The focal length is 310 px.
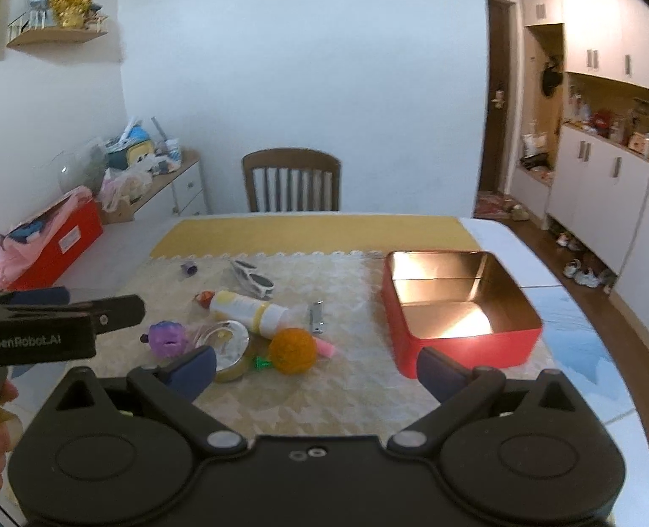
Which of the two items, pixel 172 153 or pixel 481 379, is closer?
pixel 481 379

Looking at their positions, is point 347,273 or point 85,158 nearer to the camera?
point 347,273

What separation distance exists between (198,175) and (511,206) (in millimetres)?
2599

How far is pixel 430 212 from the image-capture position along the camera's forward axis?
1423 millimetres

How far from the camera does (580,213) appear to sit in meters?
1.744

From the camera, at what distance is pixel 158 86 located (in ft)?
3.512

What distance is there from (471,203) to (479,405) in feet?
5.000

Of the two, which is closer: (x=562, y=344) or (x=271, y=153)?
(x=562, y=344)

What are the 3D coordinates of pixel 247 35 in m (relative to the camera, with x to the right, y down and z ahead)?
(-0.302, -0.921, 0.992)

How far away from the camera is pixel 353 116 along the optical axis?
1.194m

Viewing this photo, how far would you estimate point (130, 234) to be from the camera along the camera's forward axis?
2.225 ft

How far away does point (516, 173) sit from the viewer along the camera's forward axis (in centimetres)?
258.5

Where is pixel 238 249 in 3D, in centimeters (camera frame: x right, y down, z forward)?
(-16.3, -2.7, 58.6)

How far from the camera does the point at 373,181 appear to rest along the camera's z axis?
53.05 inches

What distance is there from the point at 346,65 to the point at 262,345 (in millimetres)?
1147

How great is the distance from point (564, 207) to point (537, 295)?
7.228 feet

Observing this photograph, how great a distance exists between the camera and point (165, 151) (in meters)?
1.085

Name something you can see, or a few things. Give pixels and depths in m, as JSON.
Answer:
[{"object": "open red tin", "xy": [460, 304], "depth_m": 0.454}, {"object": "round silver-lidded tin", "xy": [225, 340], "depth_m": 0.343}, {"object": "purple toy", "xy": [168, 338], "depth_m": 0.336}, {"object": "orange ball", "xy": [291, 350], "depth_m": 0.319}]
